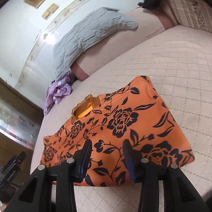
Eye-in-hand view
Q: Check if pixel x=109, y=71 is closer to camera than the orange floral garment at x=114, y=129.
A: Nope.
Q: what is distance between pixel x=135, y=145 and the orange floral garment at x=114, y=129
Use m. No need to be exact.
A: Approx. 0.06m.
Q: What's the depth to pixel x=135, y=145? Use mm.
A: Approx. 154mm.
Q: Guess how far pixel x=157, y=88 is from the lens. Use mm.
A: Approx. 223mm.
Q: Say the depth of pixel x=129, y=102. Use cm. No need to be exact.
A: Approx. 23cm.
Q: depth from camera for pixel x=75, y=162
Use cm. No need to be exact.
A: Approx. 7cm.
